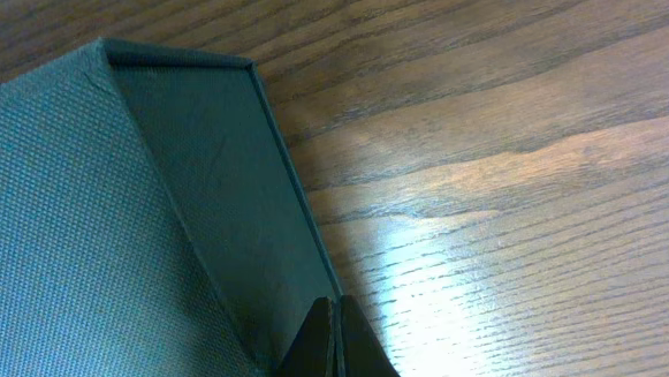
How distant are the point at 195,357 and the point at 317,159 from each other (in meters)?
0.085

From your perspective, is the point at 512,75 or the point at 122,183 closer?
the point at 122,183

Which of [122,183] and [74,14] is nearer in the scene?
[122,183]

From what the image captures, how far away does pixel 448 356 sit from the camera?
0.548 feet

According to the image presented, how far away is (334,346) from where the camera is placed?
75 millimetres

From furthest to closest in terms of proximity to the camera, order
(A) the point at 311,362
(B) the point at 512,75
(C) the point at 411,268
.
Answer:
(C) the point at 411,268 > (B) the point at 512,75 > (A) the point at 311,362

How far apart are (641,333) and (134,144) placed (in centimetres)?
19.9

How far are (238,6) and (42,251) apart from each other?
0.101 m

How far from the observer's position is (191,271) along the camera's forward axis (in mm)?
73

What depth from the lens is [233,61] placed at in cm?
11.7

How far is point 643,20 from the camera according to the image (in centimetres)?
12.4

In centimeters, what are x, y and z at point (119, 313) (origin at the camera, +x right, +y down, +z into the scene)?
(-4.5, 2.6, 7.8)

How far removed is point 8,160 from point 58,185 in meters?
0.010

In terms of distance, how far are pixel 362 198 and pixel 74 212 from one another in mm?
100

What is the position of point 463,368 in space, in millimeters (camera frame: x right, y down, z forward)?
(58, 81, 168)

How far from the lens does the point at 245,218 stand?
3.80 inches

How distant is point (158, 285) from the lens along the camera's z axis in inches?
2.94

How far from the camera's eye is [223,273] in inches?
3.09

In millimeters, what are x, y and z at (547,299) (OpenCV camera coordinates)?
(88, 46, 155)

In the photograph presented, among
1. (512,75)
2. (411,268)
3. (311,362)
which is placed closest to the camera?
(311,362)

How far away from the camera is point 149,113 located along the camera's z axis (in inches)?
2.78

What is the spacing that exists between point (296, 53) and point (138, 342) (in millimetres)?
104

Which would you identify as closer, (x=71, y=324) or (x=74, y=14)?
(x=71, y=324)
